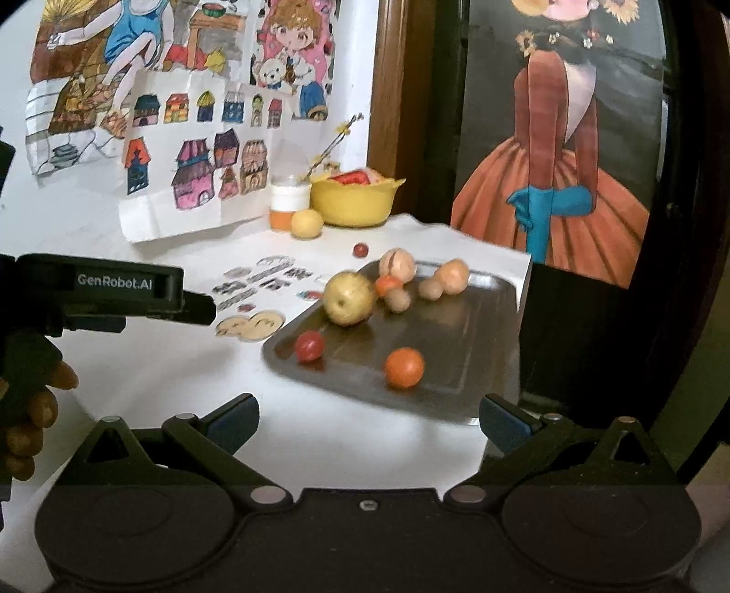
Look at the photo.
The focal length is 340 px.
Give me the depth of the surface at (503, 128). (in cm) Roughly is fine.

approx. 80cm

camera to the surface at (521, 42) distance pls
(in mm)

approx. 656mm

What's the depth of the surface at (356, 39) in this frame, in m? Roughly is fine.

approx. 0.66m

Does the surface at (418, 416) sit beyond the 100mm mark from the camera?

yes

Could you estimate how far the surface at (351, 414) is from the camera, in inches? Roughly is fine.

approx. 9in

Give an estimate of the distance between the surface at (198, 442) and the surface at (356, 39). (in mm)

approx. 940mm

